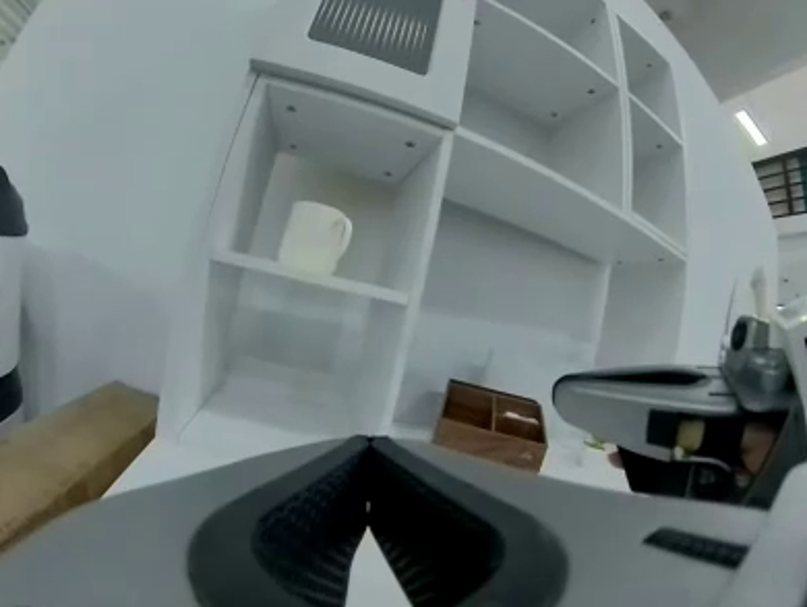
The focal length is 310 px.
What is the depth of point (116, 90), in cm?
61.6
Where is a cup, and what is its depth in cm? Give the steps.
Pixel: (313, 237)
Opposite edges: (304, 274), (327, 206)
Apparent size = √((327 - 304)² + (274 - 206)²) = 72 px
True size ≈ 9.7 cm
Depth = focal length × true size / apparent size = 310 × 9.7 / 72 = 41.8 cm
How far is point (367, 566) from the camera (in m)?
0.224
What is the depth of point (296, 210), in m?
0.414
